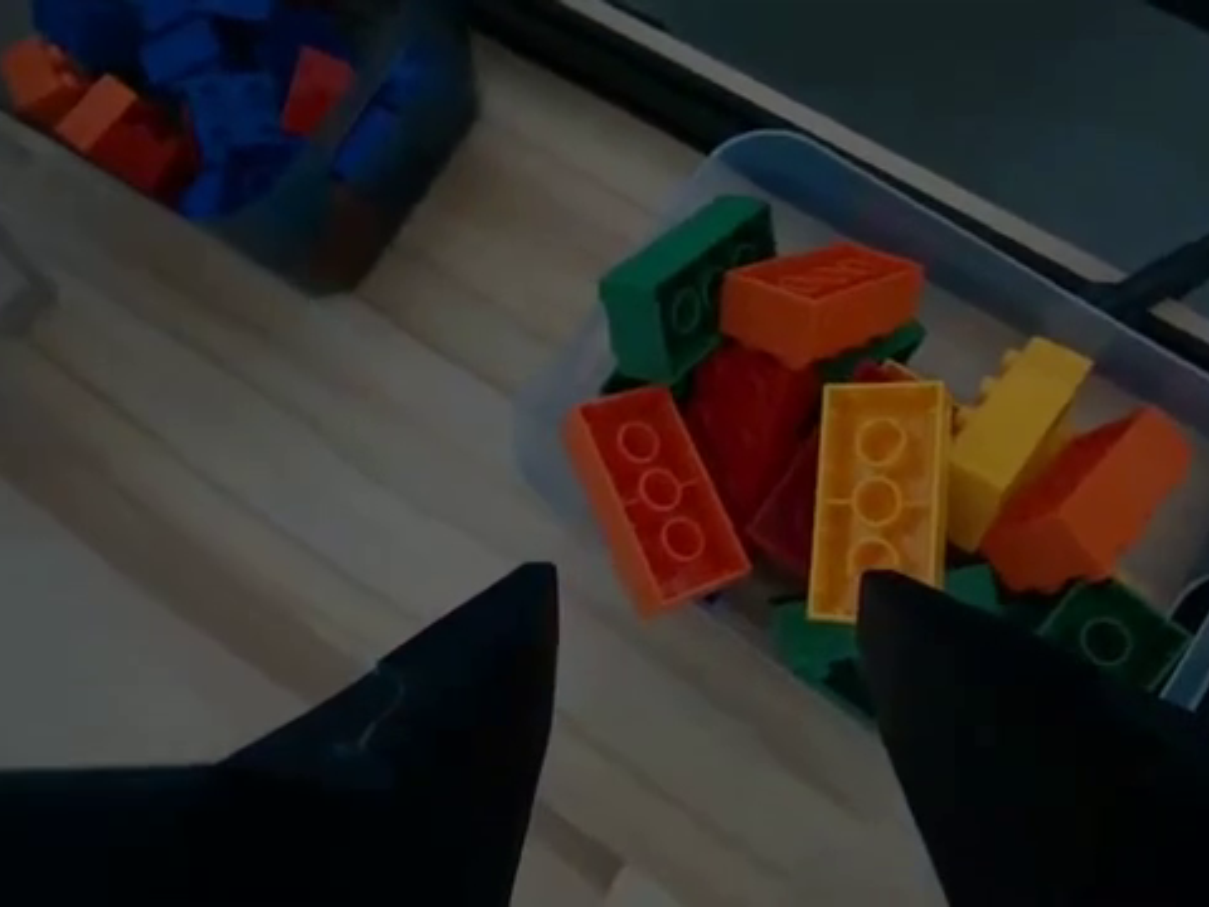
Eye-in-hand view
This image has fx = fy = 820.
Input: What's the actual width across the orange brick at pixel (1071, 525)? Roughly is fine. Use a full sentence.
Output: The width of the orange brick at pixel (1071, 525) is 1 in.
Input: Depth-wise, which is further back, the yellow-orange block at pixel (1003, 442) or the small blue brick at pixel (232, 99)? Use a full sentence.
Output: Between the yellow-orange block at pixel (1003, 442) and the small blue brick at pixel (232, 99), the more distant from the lens is the small blue brick.
Input: teleop here, will the small blue brick at pixel (232, 99) fit between the pads at 0.9 in open? Reply YES or NO.
Output: NO
